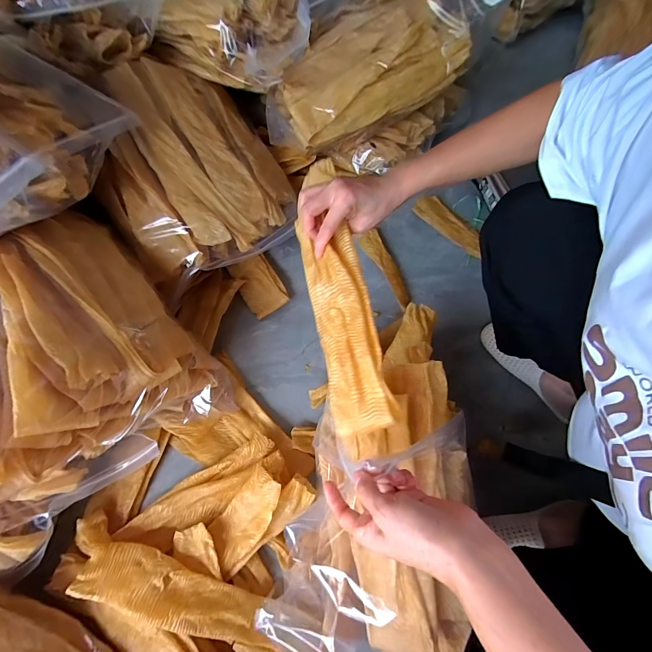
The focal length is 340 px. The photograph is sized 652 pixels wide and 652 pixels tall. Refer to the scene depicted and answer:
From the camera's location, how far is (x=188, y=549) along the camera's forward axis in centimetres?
53.1

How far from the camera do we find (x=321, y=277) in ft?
1.38

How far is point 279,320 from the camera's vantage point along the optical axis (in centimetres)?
70.3

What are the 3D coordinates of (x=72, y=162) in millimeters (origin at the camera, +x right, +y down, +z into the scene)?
(-387, -250, 512)

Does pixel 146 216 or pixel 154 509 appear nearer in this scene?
pixel 154 509

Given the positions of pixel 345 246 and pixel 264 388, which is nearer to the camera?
pixel 345 246

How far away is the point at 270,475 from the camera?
1.806ft

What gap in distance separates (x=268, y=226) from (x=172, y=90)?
0.31 m

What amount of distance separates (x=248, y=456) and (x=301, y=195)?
0.43m

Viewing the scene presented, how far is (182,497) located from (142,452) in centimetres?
10.6

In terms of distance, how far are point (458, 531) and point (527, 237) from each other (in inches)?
13.03

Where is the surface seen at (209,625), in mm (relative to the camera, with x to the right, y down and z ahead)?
(-167, 433, 484)

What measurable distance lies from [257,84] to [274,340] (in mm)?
508

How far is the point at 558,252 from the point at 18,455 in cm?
64.0

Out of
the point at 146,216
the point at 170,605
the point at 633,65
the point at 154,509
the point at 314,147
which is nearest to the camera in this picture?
the point at 633,65

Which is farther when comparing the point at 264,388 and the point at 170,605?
the point at 264,388

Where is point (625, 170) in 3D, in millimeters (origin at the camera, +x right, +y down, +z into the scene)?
(258, -134, 289)

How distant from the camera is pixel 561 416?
0.63 metres

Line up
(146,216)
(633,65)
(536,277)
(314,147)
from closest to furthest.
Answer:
(633,65) → (536,277) → (146,216) → (314,147)

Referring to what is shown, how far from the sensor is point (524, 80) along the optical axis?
1.07 metres

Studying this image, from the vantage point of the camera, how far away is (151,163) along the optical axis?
0.61 metres

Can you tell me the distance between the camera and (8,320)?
400 mm

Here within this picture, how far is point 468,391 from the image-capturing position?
25.88 inches
